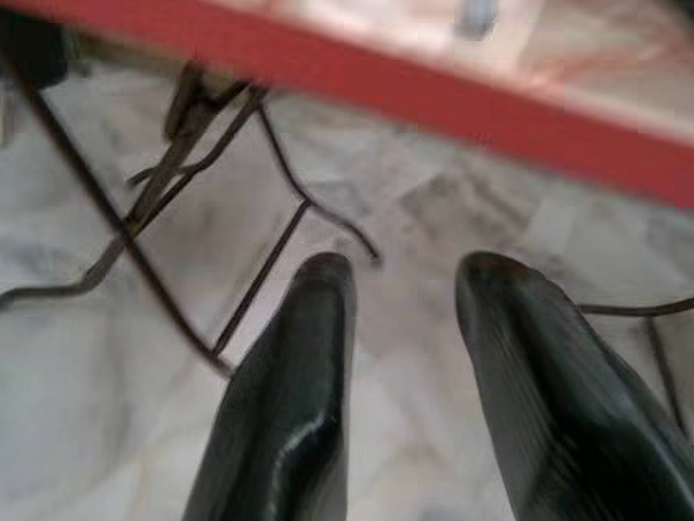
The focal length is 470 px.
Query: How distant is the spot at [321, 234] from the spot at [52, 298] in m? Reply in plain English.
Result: From the spot at [52, 298] to the spot at [321, 234] it is 0.560 meters.
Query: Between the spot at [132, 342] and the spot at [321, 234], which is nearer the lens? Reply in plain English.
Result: Between the spot at [321, 234] and the spot at [132, 342], the one more in the foreground is the spot at [132, 342].
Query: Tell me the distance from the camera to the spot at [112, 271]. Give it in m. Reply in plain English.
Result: The spot at [112, 271] is at a depth of 0.913 meters.
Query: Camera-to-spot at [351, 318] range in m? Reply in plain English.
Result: The z-distance from the camera to the spot at [351, 318] is 0.079 meters.
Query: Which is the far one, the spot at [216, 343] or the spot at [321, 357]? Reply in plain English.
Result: In this photo, of the spot at [216, 343] and the spot at [321, 357], the more distant one is the spot at [216, 343].
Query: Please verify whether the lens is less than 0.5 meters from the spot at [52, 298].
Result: no
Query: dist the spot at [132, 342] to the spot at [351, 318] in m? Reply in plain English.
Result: Between the spot at [132, 342] and the spot at [351, 318], the distance is 0.855 meters.
